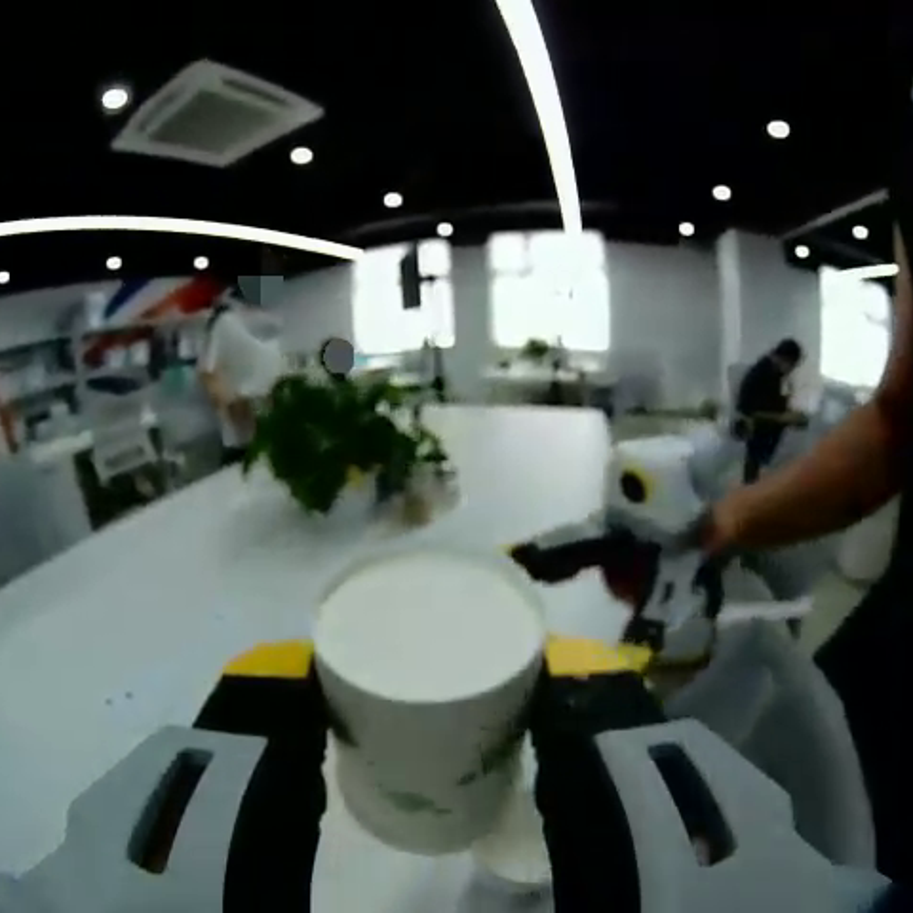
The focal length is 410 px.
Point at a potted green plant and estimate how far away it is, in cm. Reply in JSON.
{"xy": [330, 432], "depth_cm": 69.7}
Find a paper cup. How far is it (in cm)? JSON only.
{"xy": [427, 636], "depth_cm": 7.9}
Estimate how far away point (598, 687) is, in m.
0.07
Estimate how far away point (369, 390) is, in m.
0.77
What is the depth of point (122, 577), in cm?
62.6
